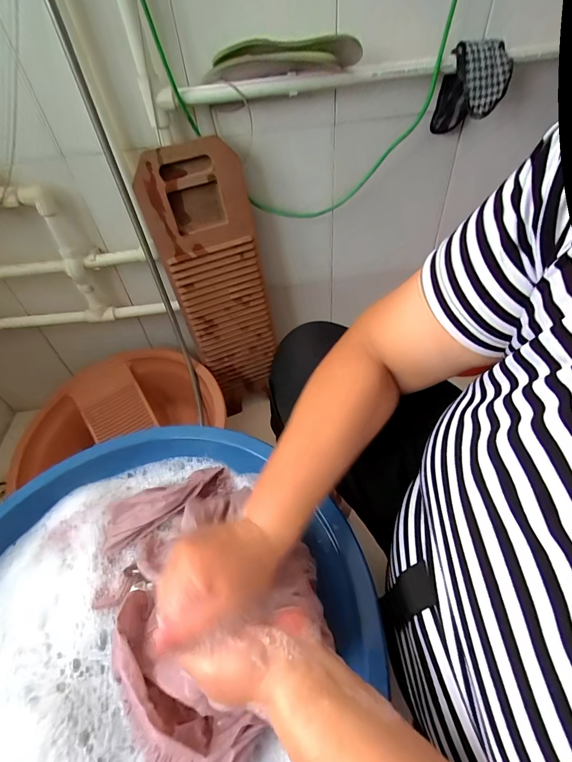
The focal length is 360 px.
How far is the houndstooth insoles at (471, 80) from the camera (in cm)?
58.8
